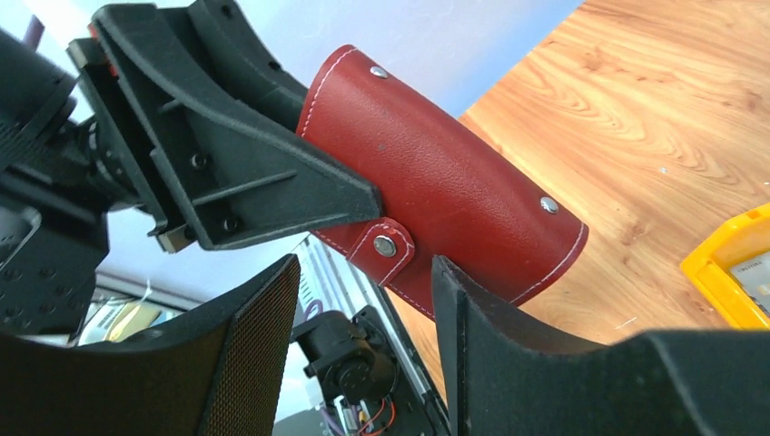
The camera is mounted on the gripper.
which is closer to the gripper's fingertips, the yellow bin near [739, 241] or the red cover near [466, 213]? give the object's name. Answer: the red cover
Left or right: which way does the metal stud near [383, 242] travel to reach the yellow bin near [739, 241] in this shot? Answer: right
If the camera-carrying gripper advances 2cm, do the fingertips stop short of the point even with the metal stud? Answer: no
